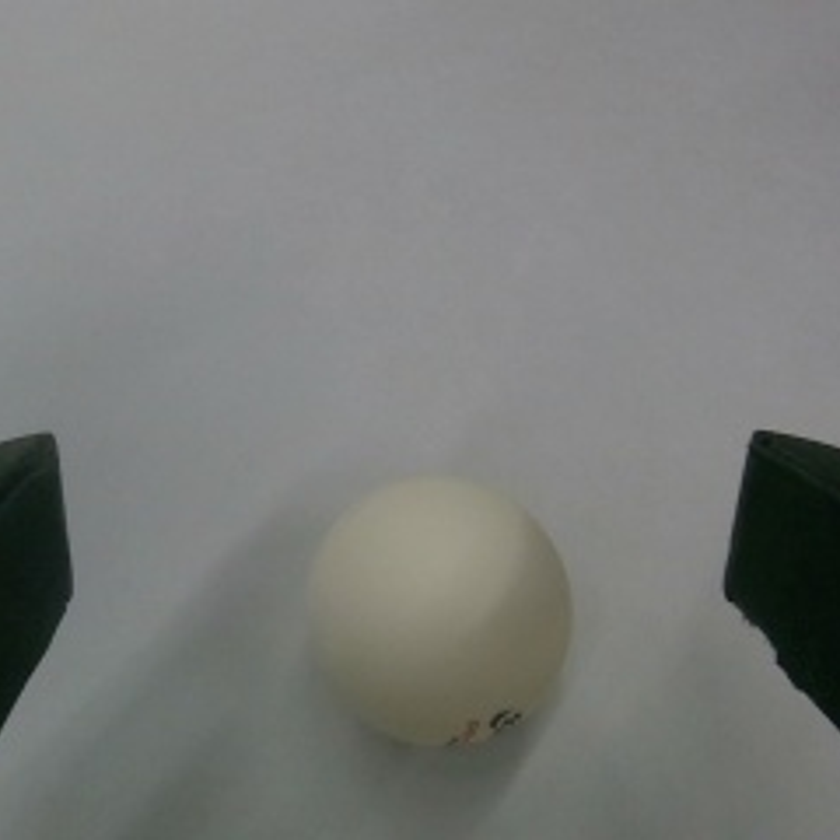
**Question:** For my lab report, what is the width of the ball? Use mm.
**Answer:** 39 mm

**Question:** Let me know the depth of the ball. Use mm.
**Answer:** 104 mm

